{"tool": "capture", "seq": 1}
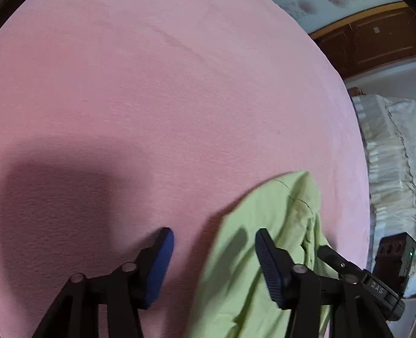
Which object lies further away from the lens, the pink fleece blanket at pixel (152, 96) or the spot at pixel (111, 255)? The pink fleece blanket at pixel (152, 96).
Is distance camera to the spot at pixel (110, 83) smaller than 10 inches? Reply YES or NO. YES.
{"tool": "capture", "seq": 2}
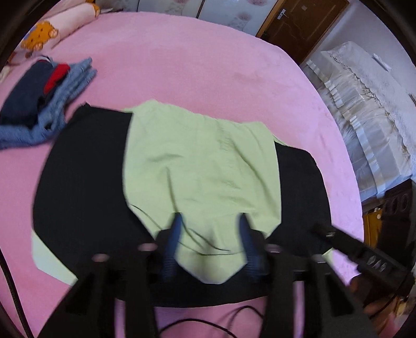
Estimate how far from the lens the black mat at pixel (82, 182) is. 7 inches.
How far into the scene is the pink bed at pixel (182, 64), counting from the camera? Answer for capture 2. 15 inches.
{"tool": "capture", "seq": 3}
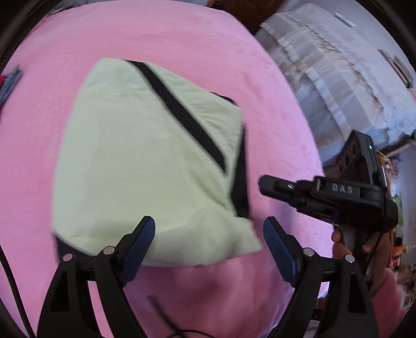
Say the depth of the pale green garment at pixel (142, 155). 8 inches.
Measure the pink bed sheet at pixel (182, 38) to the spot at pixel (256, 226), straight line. 20 inches.
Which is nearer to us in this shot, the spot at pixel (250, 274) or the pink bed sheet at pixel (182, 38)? The spot at pixel (250, 274).
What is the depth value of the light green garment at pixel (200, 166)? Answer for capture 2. 9 inches.
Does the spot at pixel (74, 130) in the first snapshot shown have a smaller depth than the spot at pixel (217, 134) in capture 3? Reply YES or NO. YES.
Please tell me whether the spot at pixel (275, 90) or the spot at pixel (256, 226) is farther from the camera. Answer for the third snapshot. The spot at pixel (275, 90).
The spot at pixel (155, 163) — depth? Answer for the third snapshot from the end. 5 inches.
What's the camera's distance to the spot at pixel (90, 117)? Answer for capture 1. 4 inches.
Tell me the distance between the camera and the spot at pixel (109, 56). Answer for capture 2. 13 inches.
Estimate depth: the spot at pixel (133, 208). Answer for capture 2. 7 inches.
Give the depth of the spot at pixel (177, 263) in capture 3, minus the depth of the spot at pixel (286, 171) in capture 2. -4 inches.
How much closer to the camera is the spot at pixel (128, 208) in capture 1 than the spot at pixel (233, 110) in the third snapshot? 6 inches.
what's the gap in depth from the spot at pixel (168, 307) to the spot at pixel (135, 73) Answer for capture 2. 7 inches.
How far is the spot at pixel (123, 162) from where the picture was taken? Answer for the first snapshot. 4 inches.
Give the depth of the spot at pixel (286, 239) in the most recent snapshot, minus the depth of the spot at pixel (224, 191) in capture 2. -6 inches.
